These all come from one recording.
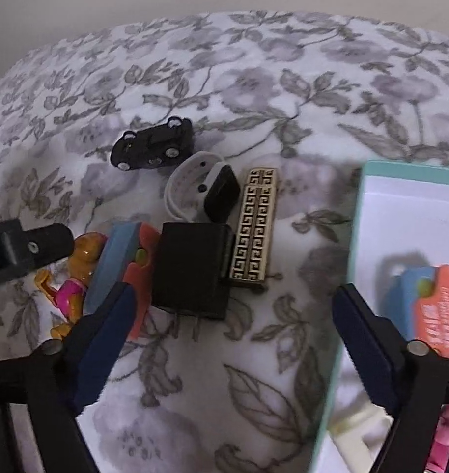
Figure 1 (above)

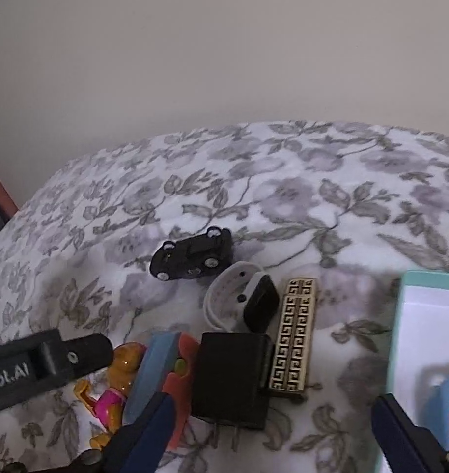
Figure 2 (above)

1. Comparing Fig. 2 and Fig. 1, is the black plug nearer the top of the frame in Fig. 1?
yes
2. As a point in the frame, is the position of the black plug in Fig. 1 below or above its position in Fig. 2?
above
